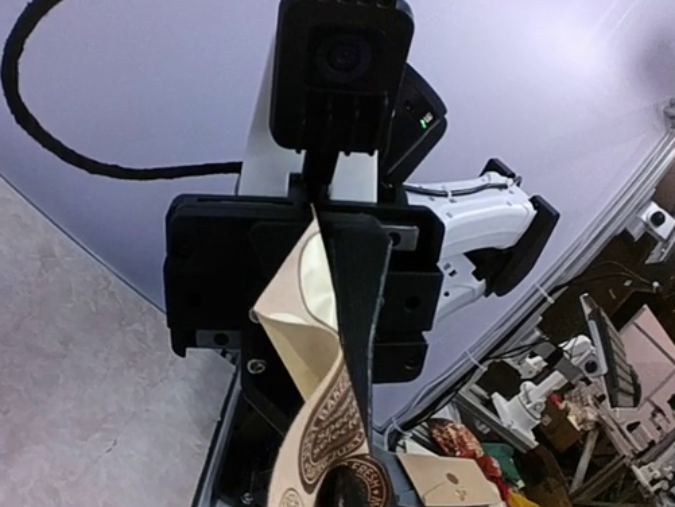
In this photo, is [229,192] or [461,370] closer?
[229,192]

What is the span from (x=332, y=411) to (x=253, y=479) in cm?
44.0

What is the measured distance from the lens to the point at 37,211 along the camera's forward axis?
0.57 metres

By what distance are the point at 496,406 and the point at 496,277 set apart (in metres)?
0.96

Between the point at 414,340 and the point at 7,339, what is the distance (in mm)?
417

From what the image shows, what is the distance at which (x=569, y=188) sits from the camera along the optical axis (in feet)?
2.12

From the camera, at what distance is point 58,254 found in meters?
0.54

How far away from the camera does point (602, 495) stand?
9.331 feet

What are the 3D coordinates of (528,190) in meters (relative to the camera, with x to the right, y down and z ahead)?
(0.277, -0.089, 0.648)

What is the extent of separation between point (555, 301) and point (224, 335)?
25.25 inches

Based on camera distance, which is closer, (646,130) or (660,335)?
(646,130)

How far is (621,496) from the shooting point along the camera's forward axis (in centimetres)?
269.1

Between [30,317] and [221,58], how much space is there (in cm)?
40.0

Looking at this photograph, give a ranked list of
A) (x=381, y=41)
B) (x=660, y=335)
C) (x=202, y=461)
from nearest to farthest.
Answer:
(x=381, y=41) → (x=202, y=461) → (x=660, y=335)

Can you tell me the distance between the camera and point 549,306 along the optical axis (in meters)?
0.69

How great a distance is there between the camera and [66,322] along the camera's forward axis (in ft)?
1.54

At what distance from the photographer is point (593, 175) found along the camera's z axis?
639 millimetres

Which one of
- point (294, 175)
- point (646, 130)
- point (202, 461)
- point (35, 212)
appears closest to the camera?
point (294, 175)

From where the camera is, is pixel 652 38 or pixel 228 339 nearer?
pixel 228 339

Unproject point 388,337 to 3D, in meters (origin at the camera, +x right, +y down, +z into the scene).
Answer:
(0.019, 0.032, 0.177)

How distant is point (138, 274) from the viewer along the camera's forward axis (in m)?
0.65

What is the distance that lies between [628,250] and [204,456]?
0.68 metres

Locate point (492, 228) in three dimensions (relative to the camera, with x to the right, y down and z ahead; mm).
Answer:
(130, -21, 386)
